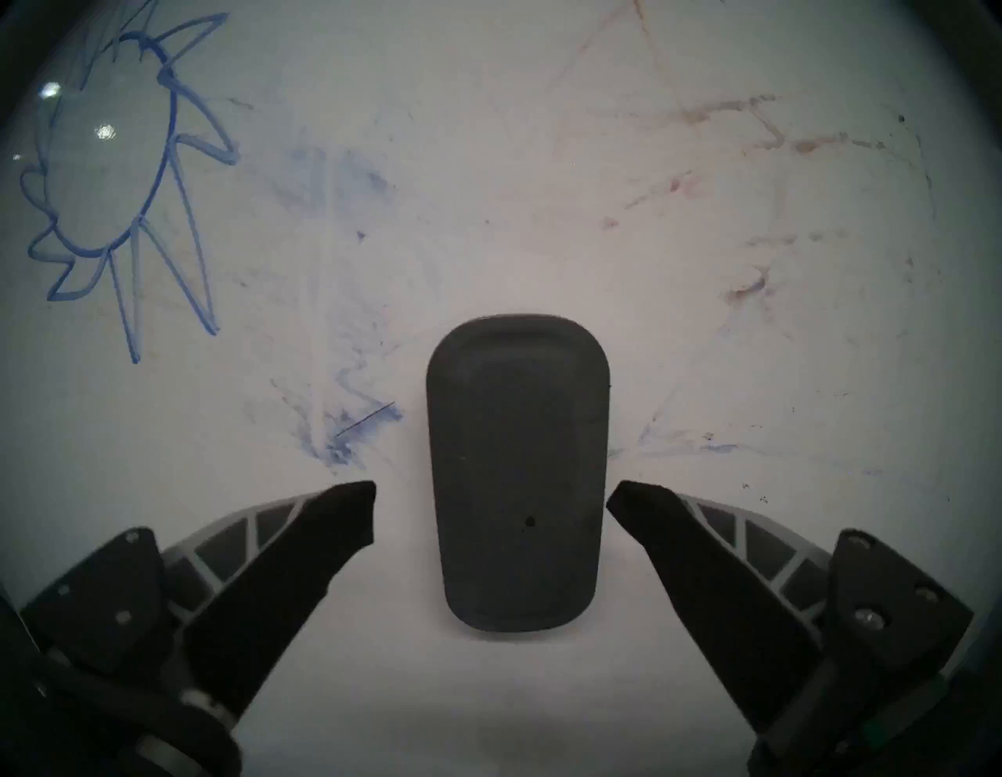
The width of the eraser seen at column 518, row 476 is 0.059 meters.
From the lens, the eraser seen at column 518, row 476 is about 0.125 meters away.
